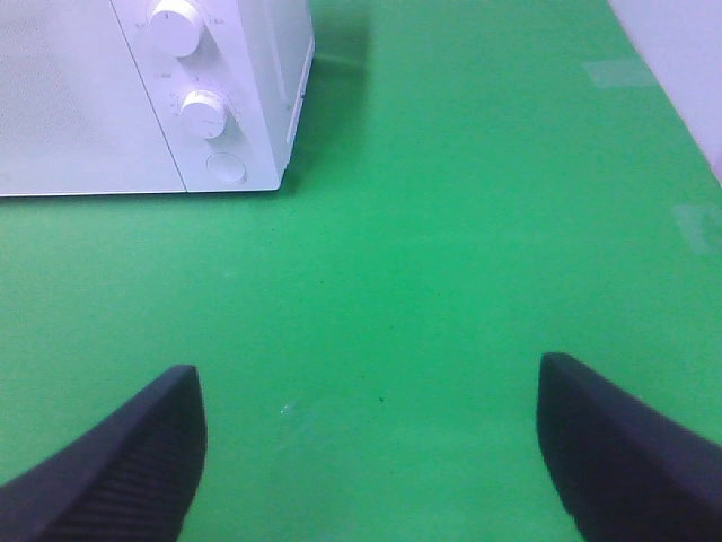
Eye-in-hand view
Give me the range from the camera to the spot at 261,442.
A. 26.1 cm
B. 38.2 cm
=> B
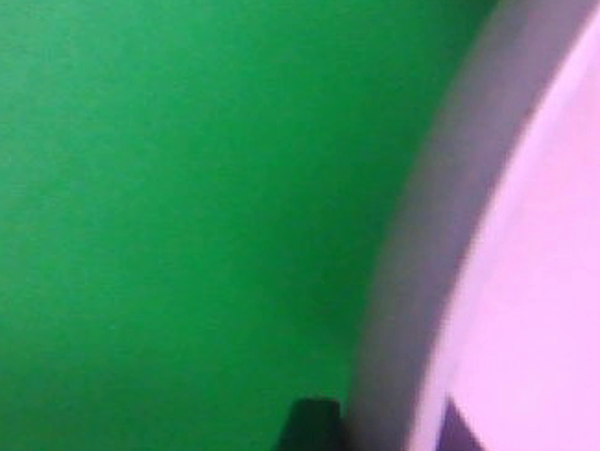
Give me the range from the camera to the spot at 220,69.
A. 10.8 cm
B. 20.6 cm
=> B
